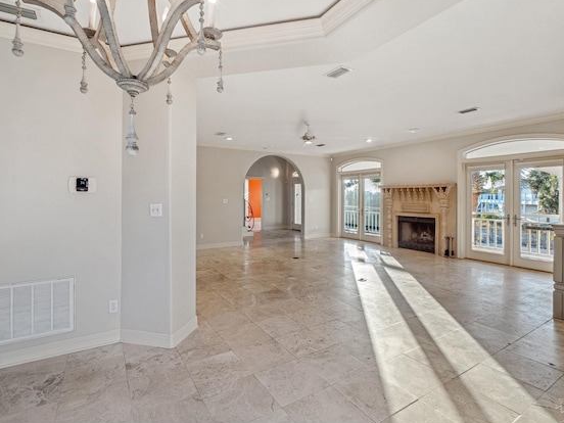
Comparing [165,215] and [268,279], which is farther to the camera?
[268,279]

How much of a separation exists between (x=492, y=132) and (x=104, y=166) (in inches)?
263

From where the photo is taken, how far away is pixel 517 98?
4176 millimetres

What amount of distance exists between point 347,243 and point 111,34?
7.96 metres

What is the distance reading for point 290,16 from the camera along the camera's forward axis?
2248mm

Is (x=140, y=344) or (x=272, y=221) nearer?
(x=140, y=344)

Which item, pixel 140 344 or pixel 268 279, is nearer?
pixel 140 344

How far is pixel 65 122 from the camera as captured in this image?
2543 millimetres

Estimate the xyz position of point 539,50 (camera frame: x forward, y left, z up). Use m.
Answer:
(2.85, -2.54, 1.58)

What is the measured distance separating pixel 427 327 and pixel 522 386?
3.28 feet

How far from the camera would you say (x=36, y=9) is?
2141 mm

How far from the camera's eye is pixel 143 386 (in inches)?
83.6

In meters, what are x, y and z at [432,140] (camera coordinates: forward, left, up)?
(6.87, -3.57, 1.68)

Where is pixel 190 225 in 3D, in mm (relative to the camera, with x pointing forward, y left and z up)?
(2970, 926, -140)

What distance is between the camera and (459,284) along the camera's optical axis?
4533mm

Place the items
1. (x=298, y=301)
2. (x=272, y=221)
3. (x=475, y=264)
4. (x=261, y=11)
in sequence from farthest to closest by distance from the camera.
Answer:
(x=272, y=221) → (x=475, y=264) → (x=298, y=301) → (x=261, y=11)

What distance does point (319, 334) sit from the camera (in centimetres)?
293

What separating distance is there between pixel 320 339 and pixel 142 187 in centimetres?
221

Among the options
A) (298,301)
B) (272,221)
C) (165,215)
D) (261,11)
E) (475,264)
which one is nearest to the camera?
(261,11)

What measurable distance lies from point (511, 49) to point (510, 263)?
14.6ft

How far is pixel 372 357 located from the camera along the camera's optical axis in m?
2.51

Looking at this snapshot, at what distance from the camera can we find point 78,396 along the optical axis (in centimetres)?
202

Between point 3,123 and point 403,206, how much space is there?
757cm
